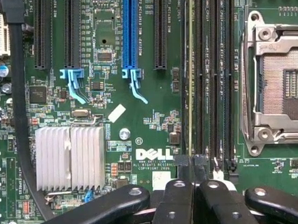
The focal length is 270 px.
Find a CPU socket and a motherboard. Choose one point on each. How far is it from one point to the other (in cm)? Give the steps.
CPU socket: at (295, 83), depth ≈ 19.1 cm
Motherboard: at (135, 132), depth ≈ 19.1 cm
Offset across the image ≈ 11.8 cm
Depth offset = 19.1 - 19.1 = 0.0 cm
Total distance = √(offset across the image² + depth offset²) = √(11.8² + 0.0²) = 11.8 cm
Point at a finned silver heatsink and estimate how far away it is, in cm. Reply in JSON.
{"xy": [69, 158], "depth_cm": 18.3}
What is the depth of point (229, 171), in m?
0.18
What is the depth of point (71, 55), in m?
0.18
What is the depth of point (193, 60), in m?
0.19
